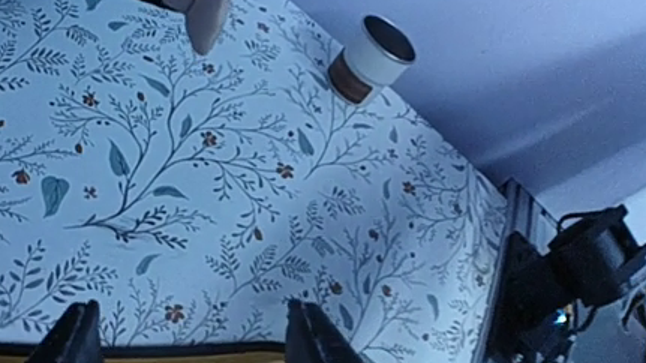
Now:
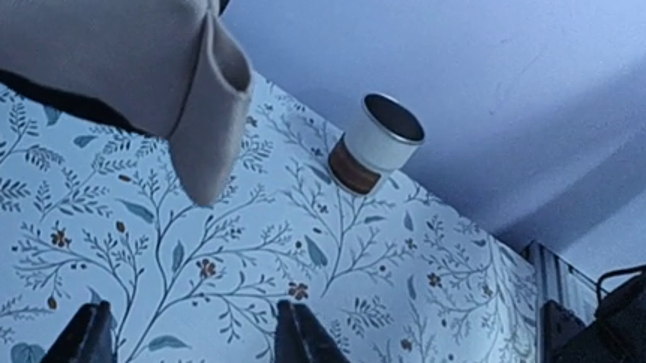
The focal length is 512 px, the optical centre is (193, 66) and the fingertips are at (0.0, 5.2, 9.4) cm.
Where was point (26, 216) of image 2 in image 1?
[63, 80]
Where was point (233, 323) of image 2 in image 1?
[225, 185]
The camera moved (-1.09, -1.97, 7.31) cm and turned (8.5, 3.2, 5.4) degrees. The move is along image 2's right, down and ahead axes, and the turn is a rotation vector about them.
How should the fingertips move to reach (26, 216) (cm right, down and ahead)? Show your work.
Same point in image 1: (63, 80)
Lens distortion: too large to triangulate
Depth: about 32.6 cm
Right of the camera: about -11.4 cm
Down from the camera: about 10.2 cm
From the fingertips = (right, down, depth) - fingertips = (-11.4, 10.2, 32.6) - (0.0, 5.2, 9.4) = (-11.4, 5.0, 23.2) cm
Is that point where the fingertips would close? no
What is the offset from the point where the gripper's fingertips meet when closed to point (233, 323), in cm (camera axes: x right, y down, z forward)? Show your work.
Same point in image 1: (225, 185)
Lens distortion: too large to triangulate
Depth: about 31.6 cm
Right of the camera: about 2.7 cm
Down from the camera: about 17.3 cm
From the fingertips = (right, down, depth) - fingertips = (2.7, 17.3, 31.6) - (0.0, 5.2, 9.4) = (2.7, 12.1, 22.2) cm
Is that point where the fingertips would close? no
